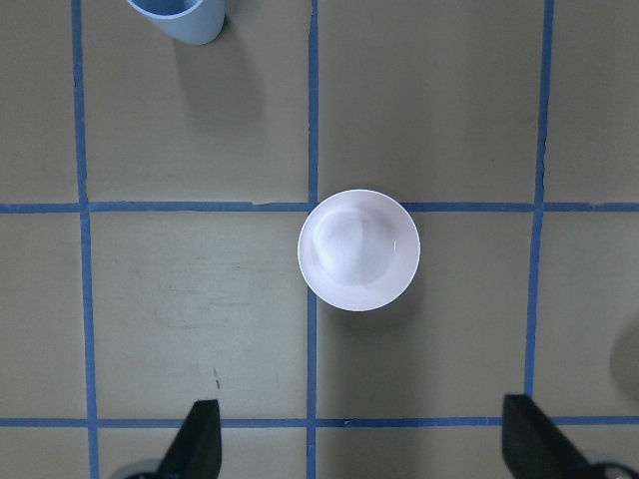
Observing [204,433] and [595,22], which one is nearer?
[204,433]

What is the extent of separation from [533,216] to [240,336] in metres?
0.339

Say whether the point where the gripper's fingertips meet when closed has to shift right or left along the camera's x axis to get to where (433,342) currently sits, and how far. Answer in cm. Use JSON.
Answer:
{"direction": "right", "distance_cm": 10.9}

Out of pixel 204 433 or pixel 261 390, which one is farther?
pixel 261 390

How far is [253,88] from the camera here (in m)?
0.476

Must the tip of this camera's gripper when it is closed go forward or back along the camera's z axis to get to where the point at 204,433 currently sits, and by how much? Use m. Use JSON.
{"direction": "back", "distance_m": 0.033}

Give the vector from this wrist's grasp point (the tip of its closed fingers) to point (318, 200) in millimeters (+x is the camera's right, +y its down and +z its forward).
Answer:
(-17, -101, 327)

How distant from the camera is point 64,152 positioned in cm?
47.8

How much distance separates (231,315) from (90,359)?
0.160m

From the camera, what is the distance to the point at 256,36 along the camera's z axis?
47.1cm

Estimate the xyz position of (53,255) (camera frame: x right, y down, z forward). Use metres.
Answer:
(-0.284, 0.015, 0.488)

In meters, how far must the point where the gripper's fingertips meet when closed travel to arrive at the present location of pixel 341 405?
0.370

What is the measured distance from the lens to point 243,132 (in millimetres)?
479

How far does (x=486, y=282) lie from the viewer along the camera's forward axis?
0.499 meters

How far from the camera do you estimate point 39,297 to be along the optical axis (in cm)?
49.2

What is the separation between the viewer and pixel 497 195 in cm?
49.0

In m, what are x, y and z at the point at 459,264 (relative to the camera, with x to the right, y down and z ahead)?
(0.147, 0.025, 0.496)

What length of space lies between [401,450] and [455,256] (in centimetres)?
22.4

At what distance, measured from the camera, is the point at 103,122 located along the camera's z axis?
1.562 feet

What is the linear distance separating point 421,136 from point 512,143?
0.096 meters

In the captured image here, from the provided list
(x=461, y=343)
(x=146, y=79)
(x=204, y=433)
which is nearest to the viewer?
(x=204, y=433)

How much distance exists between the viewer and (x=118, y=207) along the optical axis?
0.485m

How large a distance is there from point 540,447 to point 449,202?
0.391 metres

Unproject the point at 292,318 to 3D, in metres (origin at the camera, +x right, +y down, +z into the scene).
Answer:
(-0.032, 0.084, 0.499)

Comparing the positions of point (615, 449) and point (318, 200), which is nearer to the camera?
point (318, 200)

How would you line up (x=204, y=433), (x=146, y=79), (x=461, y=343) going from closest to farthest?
(x=204, y=433), (x=146, y=79), (x=461, y=343)

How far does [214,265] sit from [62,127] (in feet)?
0.690
